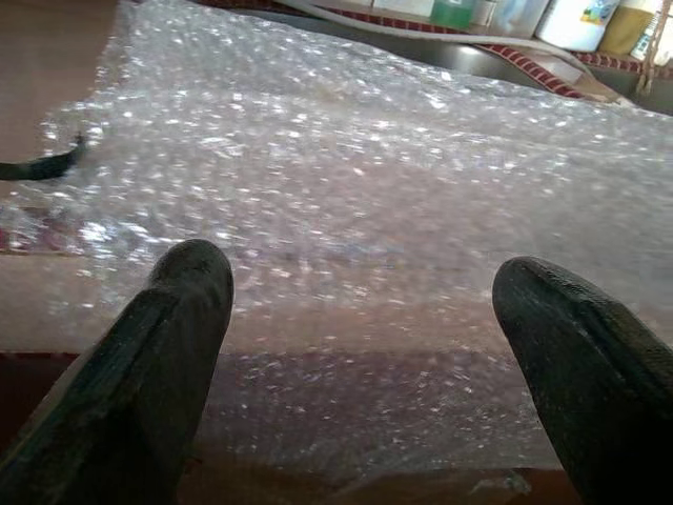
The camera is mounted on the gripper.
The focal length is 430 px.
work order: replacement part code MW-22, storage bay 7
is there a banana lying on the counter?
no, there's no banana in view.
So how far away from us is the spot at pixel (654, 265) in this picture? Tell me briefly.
0.191m or so.
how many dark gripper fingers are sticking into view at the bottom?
two fingers
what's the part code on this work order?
it's MW-22
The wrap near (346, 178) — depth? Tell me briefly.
Somewhere near 0.170m.
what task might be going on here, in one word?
wrapping
